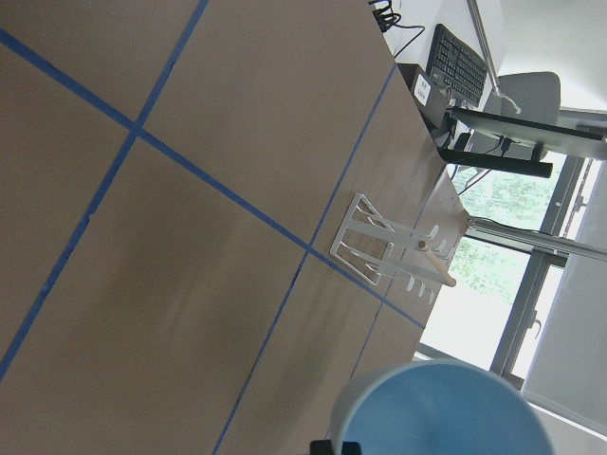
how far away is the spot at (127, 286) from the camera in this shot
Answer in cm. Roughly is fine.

51 centimeters

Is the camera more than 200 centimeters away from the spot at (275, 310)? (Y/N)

N

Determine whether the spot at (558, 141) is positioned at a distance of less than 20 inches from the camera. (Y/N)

N

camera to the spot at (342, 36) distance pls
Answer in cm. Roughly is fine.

70 centimeters

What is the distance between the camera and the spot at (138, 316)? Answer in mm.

536 millimeters

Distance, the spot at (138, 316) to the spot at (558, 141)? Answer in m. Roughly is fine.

0.96 meters

